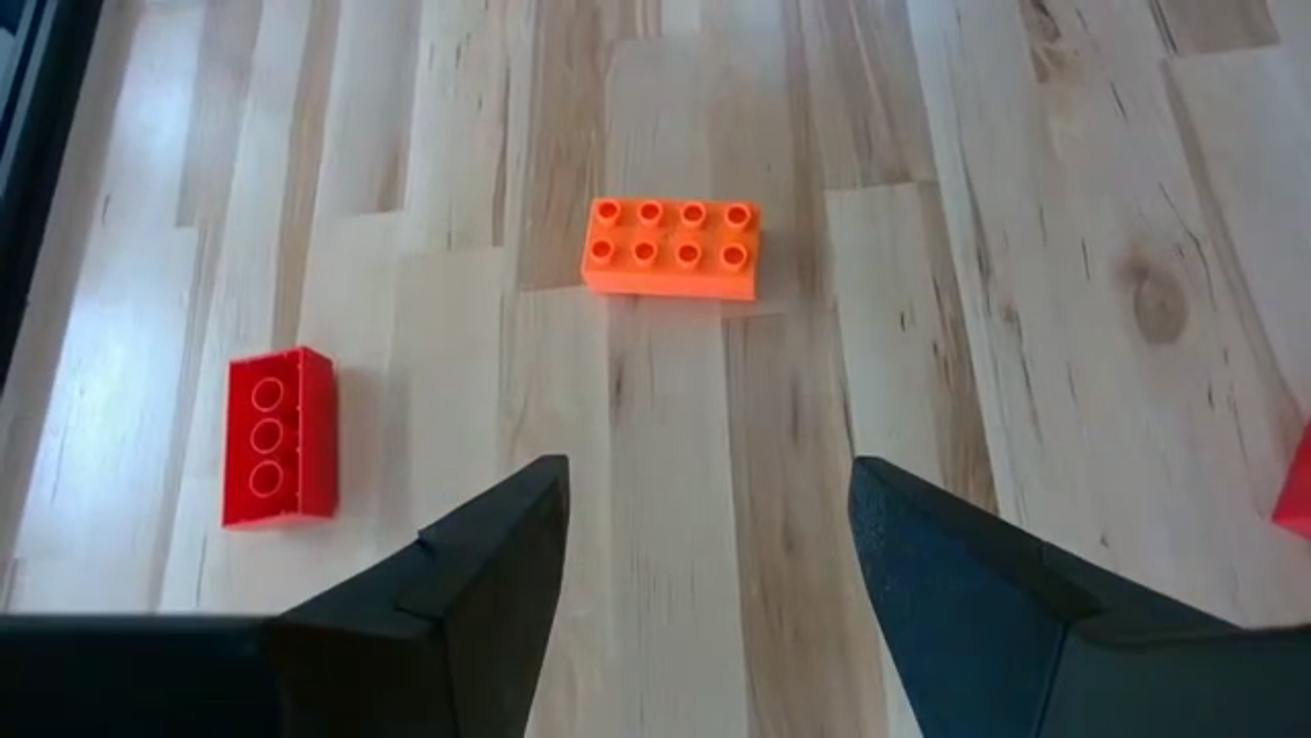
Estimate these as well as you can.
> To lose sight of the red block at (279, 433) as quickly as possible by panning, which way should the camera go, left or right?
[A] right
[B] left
[A] right
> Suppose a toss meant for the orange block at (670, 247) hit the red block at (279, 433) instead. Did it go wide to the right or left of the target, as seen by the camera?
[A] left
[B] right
[A] left
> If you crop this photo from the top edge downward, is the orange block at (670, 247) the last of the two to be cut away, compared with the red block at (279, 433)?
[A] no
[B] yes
[A] no
